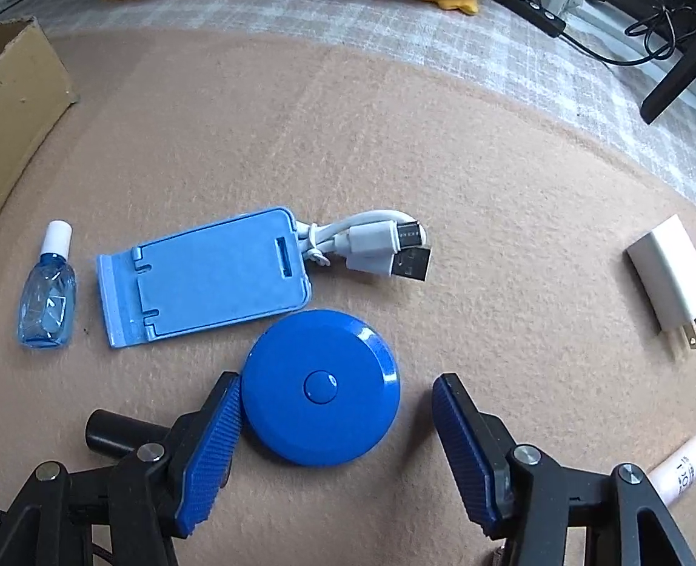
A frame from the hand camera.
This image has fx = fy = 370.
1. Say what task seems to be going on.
The gripper seems to be picking up or putting down the round blue object.
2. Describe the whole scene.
A black gripper with blue pads reaches over a brown surface, with a round blue case between its jaws. A light blue phone stand, a bundled white cable, a small clear blue bottle and a white charger plug lie around it. A checkered cloth, a cardboard box and some black cables are visible toward the edges.
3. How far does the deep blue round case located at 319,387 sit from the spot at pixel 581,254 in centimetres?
12.7 cm.
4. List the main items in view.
Round blue case, light blue phone stand, white cable, small bottle, white charger plug, cardboard box, black gripper
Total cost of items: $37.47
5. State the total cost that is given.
$37.47
